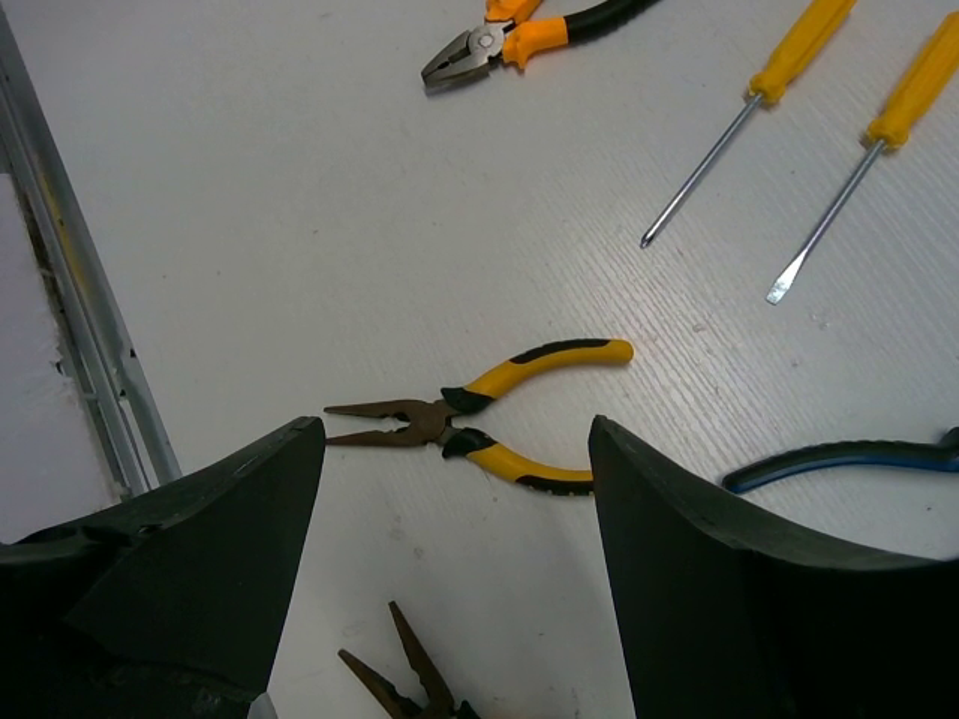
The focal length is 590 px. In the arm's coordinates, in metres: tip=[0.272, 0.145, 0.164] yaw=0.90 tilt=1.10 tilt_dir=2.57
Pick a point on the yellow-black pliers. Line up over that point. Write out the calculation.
Yellow-black pliers: pixel (430, 418)
Going straight down, the gripper lands at: (521, 461)
Error right in the image ≈ -0.047 m
Error up in the image ≈ 0.022 m
Image right, in the arm's axes = (cos(yaw), sin(yaw)) = (cos(0.90), sin(0.90)) = (0.622, 0.783)
Image up, in the arm's axes = (-sin(yaw), cos(yaw)) = (-0.783, 0.622)
Move = error right × image right + error up × image up = -0.047 × (0.622, 0.783) + 0.022 × (-0.783, 0.622) = (-0.046, -0.023) m
New position = tip + move = (0.272, 0.145) + (-0.046, -0.023) = (0.226, 0.122) m
Length of the move = √((-0.046)² + (-0.023)²) = 0.051 m
Lined up already (within 0.02 m)? 0.051 ≥ 0.02, so no
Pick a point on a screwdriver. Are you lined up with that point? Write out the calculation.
Screwdriver: pixel (797, 45)
Going straight down, the gripper lands at: (521, 461)
Error right in the image ≈ 0.140 m
Error up in the image ≈ 0.202 m
Image right, in the arm's axes = (cos(yaw), sin(yaw)) = (cos(0.90), sin(0.90)) = (0.622, 0.783)
Image up, in the arm's axes = (-sin(yaw), cos(yaw)) = (-0.783, 0.622)
Move = error right × image right + error up × image up = 0.140 × (0.622, 0.783) + 0.202 × (-0.783, 0.622) = (-0.071, 0.235) m
New position = tip + move = (0.272, 0.145) + (-0.071, 0.235) = (0.201, 0.380) m
Length of the move = √((-0.071)² + 0.235²) = 0.245 m
Lined up (within 0.02 m)? 0.245 ≥ 0.02, so no
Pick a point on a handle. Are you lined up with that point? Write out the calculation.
Handle: pixel (920, 86)
Going straight down, the gripper lands at: (521, 461)
Error right in the image ≈ 0.190 m
Error up in the image ≈ 0.171 m
Image right, in the arm's axes = (cos(yaw), sin(yaw)) = (cos(0.90), sin(0.90)) = (0.622, 0.783)
Image up, in the arm's axes = (-sin(yaw), cos(yaw)) = (-0.783, 0.622)
Move = error right × image right + error up × image up = 0.190 × (0.622, 0.783) + 0.171 × (-0.783, 0.622) = (-0.016, 0.255) m
New position = tip + move = (0.272, 0.145) + (-0.016, 0.255) = (0.256, 0.400) m
Length of the move = √((-0.016)² + 0.255²) = 0.256 m
Lined up (within 0.02 m)? 0.256 ≥ 0.02, so no
